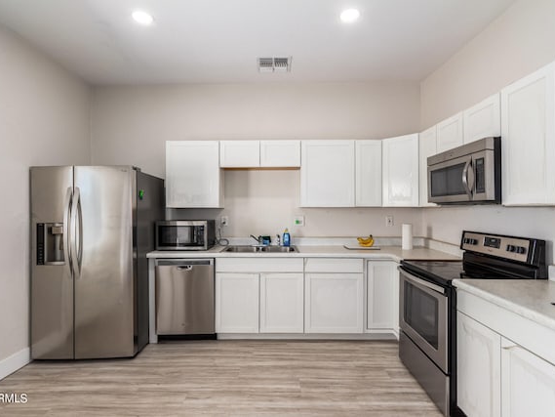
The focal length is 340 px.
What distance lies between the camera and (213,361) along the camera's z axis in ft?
9.63

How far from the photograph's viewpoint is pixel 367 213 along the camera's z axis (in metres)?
3.97

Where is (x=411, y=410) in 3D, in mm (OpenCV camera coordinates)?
(885, 1338, 2240)

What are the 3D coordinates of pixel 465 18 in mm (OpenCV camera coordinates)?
(1456, -1472, 2624)

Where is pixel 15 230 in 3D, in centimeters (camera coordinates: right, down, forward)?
(-217, 18, 273)

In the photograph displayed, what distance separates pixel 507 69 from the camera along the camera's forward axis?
251cm

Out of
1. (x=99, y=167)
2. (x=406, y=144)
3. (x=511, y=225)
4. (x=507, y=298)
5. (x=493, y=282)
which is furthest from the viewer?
(x=406, y=144)

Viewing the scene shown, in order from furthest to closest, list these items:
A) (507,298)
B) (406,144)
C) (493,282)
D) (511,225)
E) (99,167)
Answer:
(406,144) > (99,167) > (511,225) > (493,282) > (507,298)

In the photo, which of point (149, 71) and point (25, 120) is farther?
point (149, 71)

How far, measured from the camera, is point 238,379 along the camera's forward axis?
2.63m

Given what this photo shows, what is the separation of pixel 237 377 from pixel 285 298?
914mm

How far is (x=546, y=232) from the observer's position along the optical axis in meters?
2.13

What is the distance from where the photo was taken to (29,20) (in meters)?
2.57

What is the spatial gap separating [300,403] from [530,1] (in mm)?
3142

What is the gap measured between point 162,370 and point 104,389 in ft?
1.45

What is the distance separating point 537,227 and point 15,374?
13.2 ft

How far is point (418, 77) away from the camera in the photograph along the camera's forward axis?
3.82 metres

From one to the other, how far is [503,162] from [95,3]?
2.94 metres

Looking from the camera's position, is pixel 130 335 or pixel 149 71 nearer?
pixel 130 335

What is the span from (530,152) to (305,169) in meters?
2.08

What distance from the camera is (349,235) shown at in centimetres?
399

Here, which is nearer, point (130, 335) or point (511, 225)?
point (511, 225)

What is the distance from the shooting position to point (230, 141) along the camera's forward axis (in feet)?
11.9
